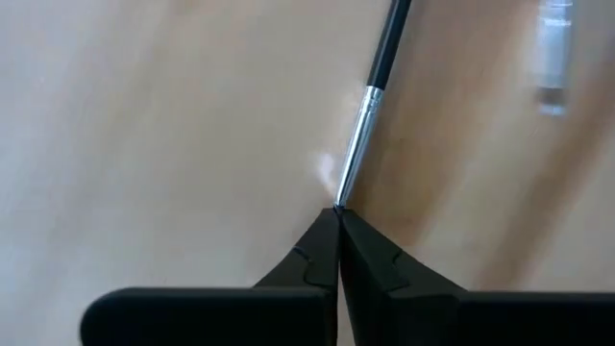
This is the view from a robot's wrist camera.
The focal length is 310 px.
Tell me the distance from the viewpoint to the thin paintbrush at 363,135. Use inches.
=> ~4.1 in.
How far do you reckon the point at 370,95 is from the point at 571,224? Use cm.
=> ~8.9 cm.
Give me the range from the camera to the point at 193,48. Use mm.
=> ~97 mm.
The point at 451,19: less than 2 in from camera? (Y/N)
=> N.
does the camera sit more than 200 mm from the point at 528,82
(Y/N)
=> N.
